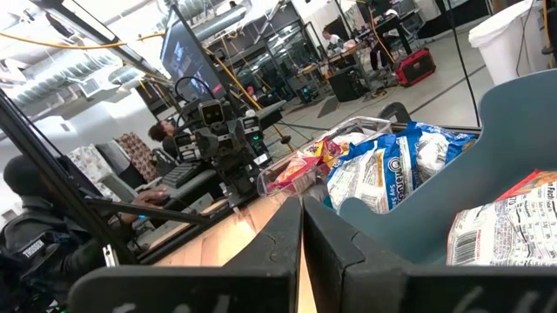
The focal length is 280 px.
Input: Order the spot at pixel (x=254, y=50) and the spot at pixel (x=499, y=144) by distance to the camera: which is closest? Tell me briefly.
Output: That's the spot at pixel (x=499, y=144).
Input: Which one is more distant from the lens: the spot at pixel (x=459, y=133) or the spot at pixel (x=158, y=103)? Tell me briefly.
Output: The spot at pixel (x=158, y=103) is deeper.
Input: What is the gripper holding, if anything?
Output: Nothing that can be seen
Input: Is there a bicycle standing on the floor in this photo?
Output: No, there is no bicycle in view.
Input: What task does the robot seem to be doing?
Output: It seems to be moving snack bags between containers.
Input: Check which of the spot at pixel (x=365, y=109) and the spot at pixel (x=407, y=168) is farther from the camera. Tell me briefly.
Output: Probably the spot at pixel (x=365, y=109).
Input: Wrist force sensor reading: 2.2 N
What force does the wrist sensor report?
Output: The wrist sensor reports a force of 2.2 N.
